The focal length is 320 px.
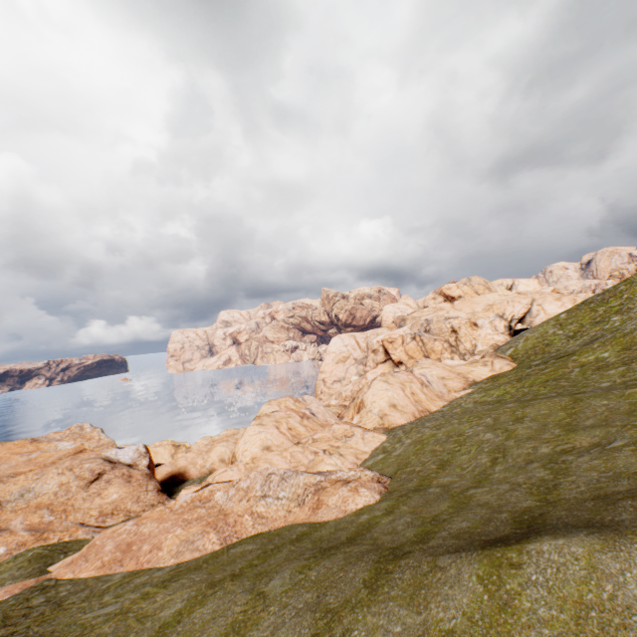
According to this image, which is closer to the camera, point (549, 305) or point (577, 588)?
point (577, 588)

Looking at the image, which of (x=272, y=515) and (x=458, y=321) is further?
(x=458, y=321)

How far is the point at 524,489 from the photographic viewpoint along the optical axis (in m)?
12.4

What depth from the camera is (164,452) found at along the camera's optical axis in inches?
2197

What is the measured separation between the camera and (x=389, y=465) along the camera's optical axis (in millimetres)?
22953

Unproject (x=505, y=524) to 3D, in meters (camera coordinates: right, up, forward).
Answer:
(5.58, -6.15, 9.52)

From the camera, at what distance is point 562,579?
580cm

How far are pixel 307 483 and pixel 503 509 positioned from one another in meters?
11.1

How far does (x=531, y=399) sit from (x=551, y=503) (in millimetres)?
18915

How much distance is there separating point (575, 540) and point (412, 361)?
74515 mm

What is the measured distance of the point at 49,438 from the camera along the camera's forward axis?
192 feet

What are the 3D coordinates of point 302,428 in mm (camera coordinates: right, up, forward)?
(-1839, -12313, 35656)

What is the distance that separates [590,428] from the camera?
54.1 ft

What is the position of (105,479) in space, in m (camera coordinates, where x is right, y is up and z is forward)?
(-19.98, -15.05, 29.81)

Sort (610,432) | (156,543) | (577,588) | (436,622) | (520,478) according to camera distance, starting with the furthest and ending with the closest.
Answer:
(156,543) → (610,432) → (520,478) → (436,622) → (577,588)

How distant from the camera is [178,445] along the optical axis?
189 ft

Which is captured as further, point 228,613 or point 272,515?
point 272,515

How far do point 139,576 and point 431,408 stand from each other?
31764 millimetres

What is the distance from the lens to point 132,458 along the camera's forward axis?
111 ft

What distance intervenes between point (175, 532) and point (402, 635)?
14.8 m

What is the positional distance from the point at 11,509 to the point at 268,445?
2170 cm

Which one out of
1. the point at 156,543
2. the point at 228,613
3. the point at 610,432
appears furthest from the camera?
the point at 156,543

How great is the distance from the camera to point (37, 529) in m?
23.1
